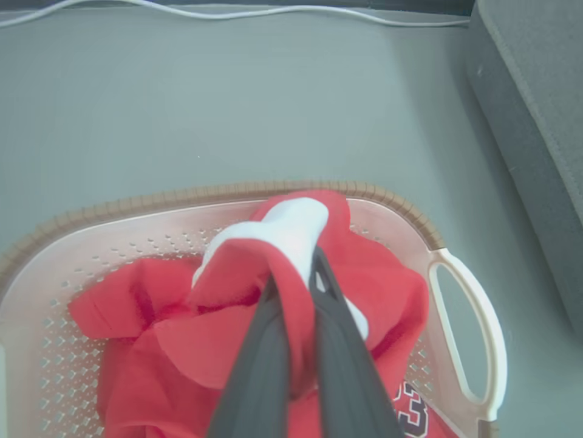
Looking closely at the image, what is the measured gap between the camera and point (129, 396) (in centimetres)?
21.3

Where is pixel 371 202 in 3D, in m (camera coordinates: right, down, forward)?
(0.065, -0.013, 0.236)

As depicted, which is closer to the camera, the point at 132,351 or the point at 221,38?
the point at 132,351

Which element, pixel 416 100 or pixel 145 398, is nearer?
pixel 145 398

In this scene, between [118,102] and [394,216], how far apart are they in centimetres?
37.7

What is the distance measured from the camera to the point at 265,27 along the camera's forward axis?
0.476 meters

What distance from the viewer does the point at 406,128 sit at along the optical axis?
473mm

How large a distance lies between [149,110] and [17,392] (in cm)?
33.6

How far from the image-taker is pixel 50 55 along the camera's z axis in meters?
0.399

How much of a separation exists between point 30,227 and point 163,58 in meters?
0.274

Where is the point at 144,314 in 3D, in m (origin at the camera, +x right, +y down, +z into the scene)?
(-0.127, 0.082, 0.259)

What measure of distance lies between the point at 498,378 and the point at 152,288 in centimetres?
25.9

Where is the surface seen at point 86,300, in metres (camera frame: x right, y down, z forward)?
(-0.162, 0.064, 0.237)

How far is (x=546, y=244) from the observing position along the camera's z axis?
0.334m

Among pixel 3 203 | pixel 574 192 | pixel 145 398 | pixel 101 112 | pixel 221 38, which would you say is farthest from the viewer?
pixel 221 38

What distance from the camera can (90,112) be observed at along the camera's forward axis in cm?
38.6

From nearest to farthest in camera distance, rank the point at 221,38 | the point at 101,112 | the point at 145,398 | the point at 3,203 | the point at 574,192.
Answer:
the point at 145,398
the point at 574,192
the point at 3,203
the point at 101,112
the point at 221,38

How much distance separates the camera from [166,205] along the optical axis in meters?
0.214

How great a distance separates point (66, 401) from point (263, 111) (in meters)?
0.381

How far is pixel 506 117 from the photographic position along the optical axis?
36.0 cm

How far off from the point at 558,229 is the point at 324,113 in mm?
333

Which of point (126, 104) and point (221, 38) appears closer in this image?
point (126, 104)

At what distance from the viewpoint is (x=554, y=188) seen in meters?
0.310
